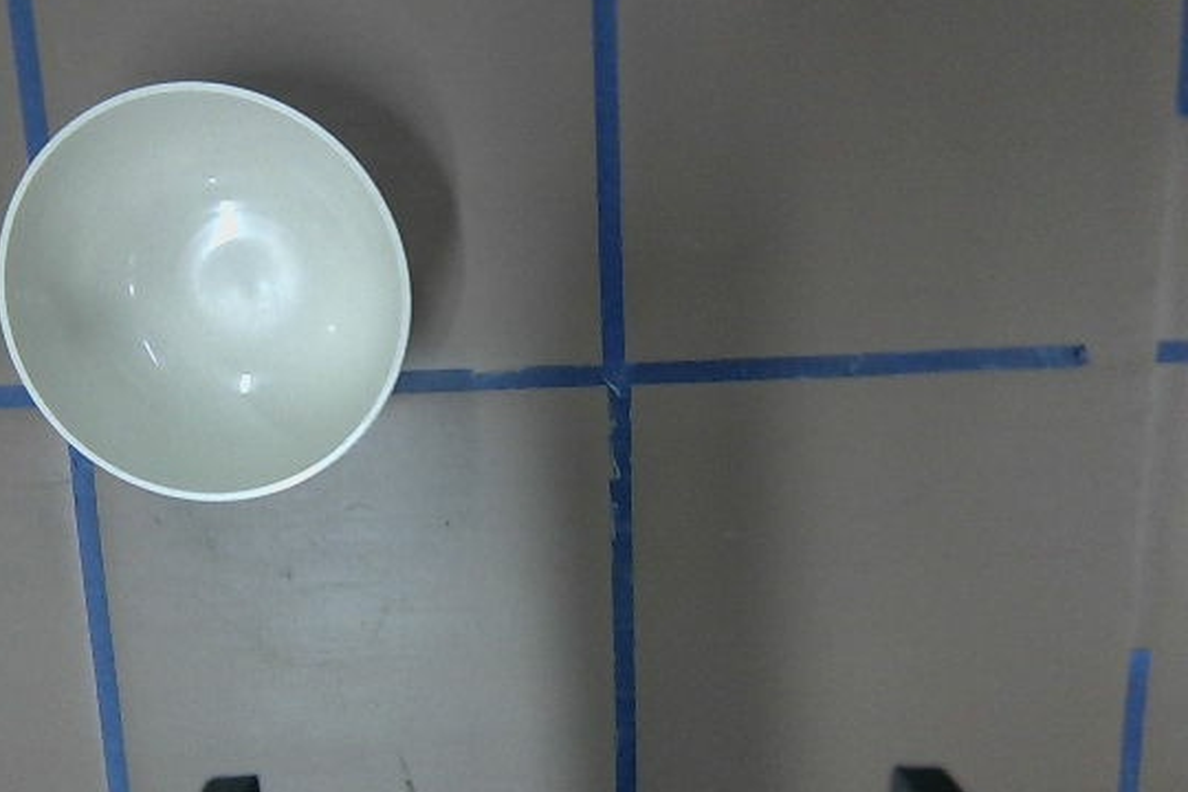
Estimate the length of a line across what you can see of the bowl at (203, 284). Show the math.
True size ≈ 15.5 cm
Edges: (203, 84), (203, 498)
Size in pixels = 498 - 84 = 414 px
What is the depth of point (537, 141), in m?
0.432
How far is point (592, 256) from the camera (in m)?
0.441
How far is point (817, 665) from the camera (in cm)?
47.8
